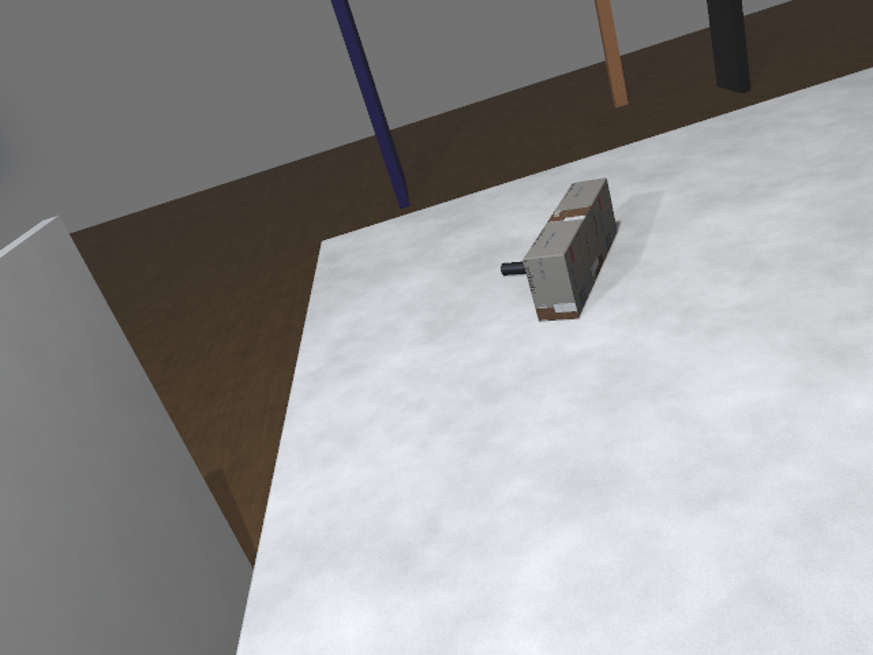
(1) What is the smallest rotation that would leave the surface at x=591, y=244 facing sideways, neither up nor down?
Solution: 0 deg
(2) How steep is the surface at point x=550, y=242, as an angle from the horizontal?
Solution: 0 deg
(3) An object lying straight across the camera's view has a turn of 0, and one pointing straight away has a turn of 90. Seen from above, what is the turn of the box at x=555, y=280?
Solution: 67 deg
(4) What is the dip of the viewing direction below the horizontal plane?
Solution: 25 deg
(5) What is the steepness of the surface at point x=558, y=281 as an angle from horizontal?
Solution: 90 deg
